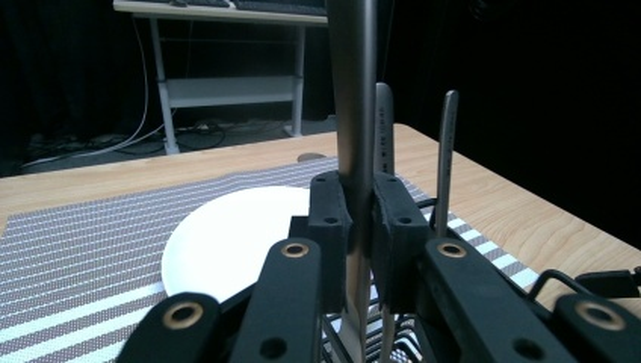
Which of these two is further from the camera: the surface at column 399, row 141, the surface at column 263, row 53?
The surface at column 263, row 53.
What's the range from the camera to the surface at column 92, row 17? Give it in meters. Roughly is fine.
Approx. 1.5 m.
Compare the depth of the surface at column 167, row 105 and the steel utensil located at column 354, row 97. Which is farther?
The surface at column 167, row 105.
